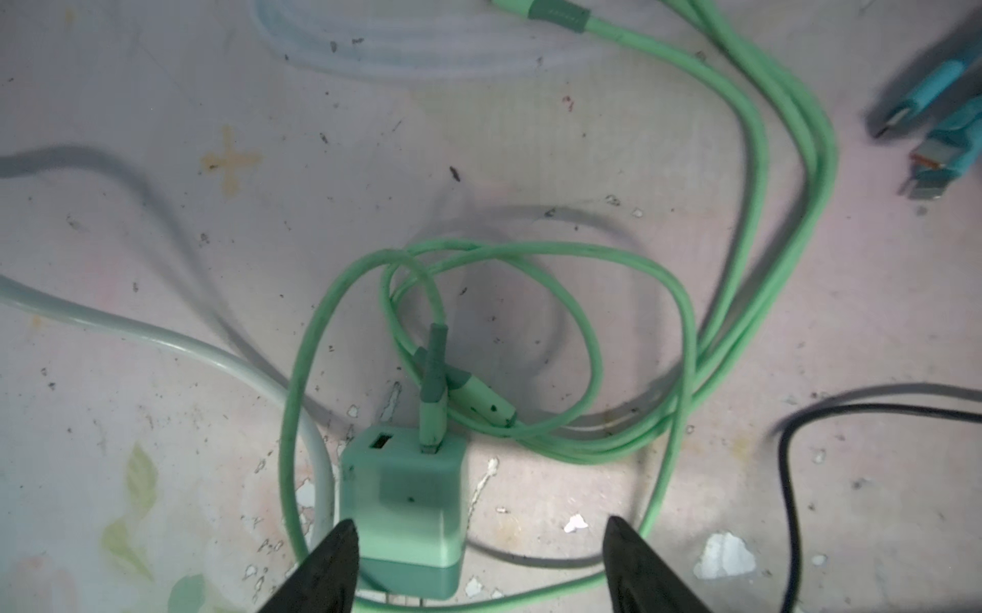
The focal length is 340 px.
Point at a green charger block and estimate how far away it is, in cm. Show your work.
Pixel: (404, 488)
Edge pixels: (340, 510), (465, 513)
Apparent span = sqrt((465 - 340)**2 + (513 - 510)**2) = 125 px
Real span ~ 4.0 cm
Distance from the camera = focal length * real span / apparent span = 340 * 4.0 / 125 = 10.9 cm
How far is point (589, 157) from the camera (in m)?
0.117
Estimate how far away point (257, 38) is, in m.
0.126
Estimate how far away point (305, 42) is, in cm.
12.4
